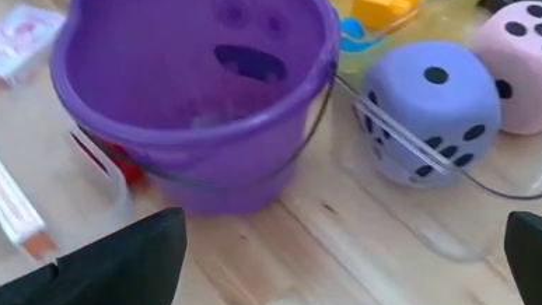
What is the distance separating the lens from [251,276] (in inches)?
12.57

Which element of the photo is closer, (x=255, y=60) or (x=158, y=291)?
(x=158, y=291)

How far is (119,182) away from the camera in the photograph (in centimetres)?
28.2

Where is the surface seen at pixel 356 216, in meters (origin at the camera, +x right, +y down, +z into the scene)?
(0.065, 0.048, 0.342)

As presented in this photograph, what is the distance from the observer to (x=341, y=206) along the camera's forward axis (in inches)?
13.70

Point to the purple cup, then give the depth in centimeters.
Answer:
(198, 73), 37.3 centimeters

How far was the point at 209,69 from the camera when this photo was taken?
37.4cm

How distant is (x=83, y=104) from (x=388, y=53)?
206mm

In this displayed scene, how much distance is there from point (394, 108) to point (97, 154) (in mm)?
198

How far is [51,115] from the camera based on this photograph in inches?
16.66

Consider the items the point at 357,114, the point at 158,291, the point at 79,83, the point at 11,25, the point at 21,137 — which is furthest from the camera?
the point at 11,25

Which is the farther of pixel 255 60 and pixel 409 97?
pixel 255 60

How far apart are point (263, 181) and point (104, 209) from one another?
14.5cm

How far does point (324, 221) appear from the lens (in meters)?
0.341

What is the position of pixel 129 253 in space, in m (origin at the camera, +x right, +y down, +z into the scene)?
(-0.025, 0.018, 0.082)

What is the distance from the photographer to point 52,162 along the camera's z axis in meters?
0.391

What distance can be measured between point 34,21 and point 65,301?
1.606ft

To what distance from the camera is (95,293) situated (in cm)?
7.2
